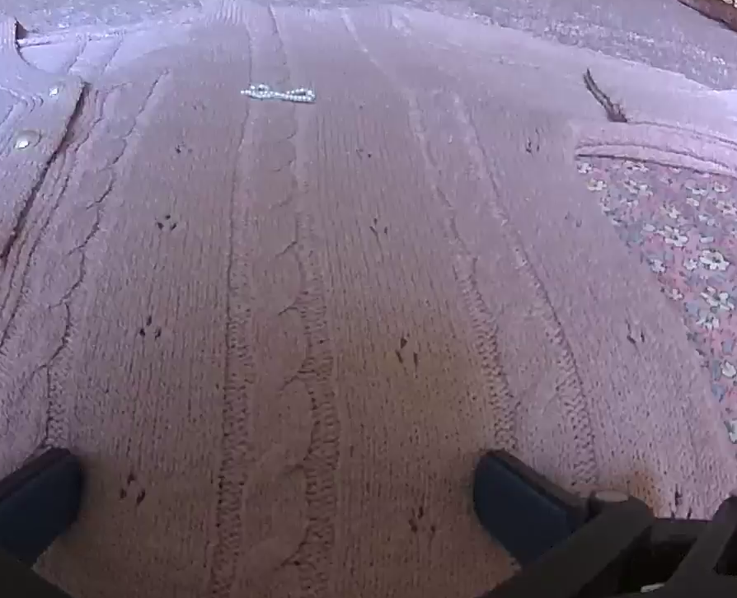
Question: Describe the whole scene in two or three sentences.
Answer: A pink knitted garment with cable patterns and small openwork holes is spread out flat, filling most of the view. A small piece made of pale, pearl-like beads lies on it near the top, and fabric with a small flower print shows at the right. Two dark gripper fingers reach in from the bottom of the picture.

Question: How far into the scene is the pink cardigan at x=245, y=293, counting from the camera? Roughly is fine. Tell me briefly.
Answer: It's about 176 mm away.

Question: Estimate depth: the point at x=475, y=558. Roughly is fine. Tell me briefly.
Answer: 121 mm.

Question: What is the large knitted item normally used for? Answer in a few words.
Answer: Wearing to keep warm

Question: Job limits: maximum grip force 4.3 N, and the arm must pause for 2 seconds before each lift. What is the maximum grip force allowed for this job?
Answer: The maximum grip force allowed is 4.3 N.

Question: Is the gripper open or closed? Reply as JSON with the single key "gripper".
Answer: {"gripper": "open"}

